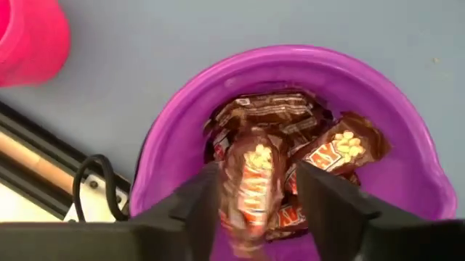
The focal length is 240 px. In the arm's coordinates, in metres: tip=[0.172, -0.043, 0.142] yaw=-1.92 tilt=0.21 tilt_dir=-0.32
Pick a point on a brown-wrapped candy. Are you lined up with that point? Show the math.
Brown-wrapped candy: at (352, 145)
Going straight down, the gripper lands at: (252, 158)
Offset right in the image ~ 0.059 m
Offset up in the image ~ 0.008 m
Image right, in the arm's axes = (cos(yaw), sin(yaw)) = (cos(-1.92), sin(-1.92)) = (-0.342, -0.940)
Image up, in the arm's axes = (-sin(yaw), cos(yaw)) = (0.940, -0.342)
Move = offset right * image right + offset up * image up = 0.059 * (-0.342, -0.940) + 0.008 * (0.940, -0.342) = (-0.013, -0.058) m
New position = tip + move = (0.172, -0.043) + (-0.013, -0.058) = (0.159, -0.101) m
Length of the move = sqrt((-0.013)**2 + (-0.058)**2) = 0.059 m
Lined up (within 0.02 m)? 0.059 >= 0.02, so no
